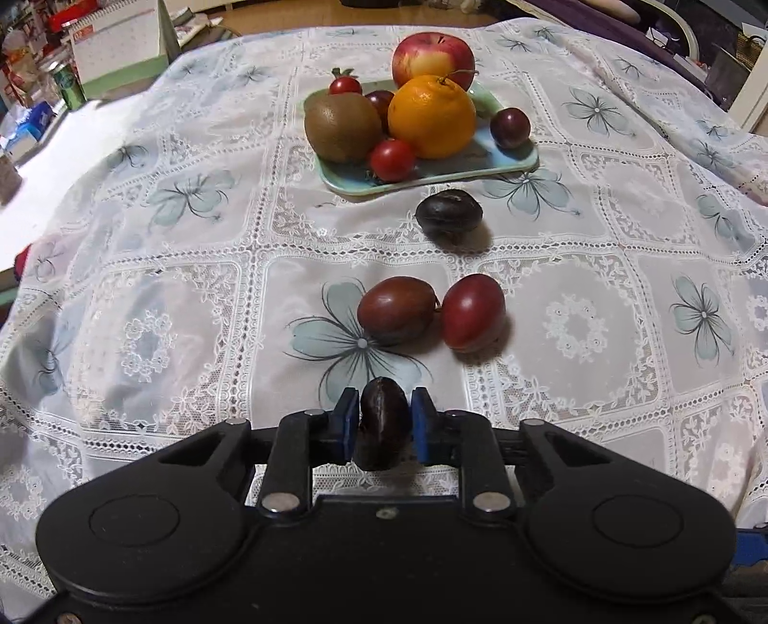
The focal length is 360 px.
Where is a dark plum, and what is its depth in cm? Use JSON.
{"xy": [383, 425], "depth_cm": 12.9}
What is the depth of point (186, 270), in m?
0.203
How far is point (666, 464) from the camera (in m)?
0.162
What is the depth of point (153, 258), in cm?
20.5
